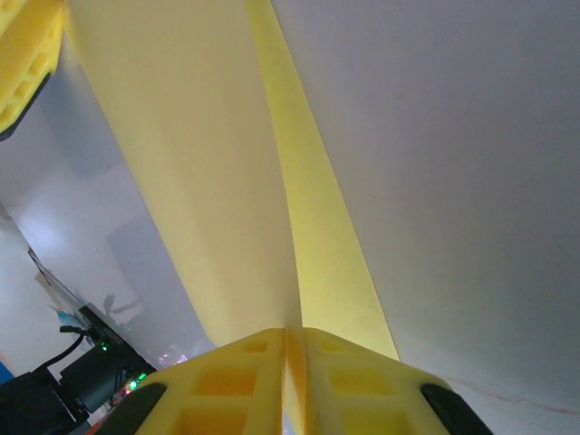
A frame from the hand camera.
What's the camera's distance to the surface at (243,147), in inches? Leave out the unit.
3.8
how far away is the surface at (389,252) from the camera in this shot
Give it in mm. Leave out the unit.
83
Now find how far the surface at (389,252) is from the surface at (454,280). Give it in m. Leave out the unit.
0.015
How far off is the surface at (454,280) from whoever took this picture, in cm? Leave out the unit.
7.6
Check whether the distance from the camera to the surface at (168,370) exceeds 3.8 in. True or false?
false
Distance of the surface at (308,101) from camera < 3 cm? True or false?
false
